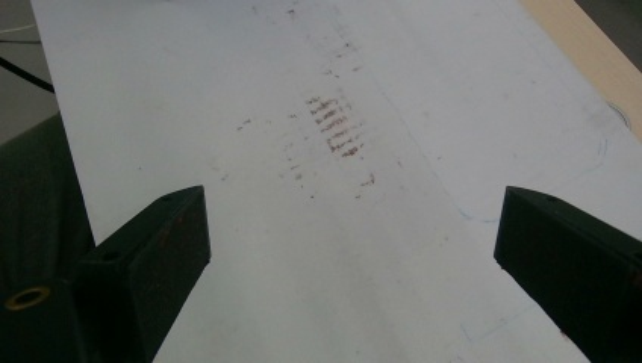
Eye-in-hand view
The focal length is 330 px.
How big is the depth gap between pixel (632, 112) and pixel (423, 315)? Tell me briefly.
Close to 9.0 centimetres.
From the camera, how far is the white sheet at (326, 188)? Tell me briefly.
Roughly 30.3 centimetres.
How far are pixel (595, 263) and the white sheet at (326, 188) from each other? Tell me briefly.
It's about 24.2 centimetres.
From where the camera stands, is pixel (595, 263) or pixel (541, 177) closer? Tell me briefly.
Pixel (595, 263) sits closer.
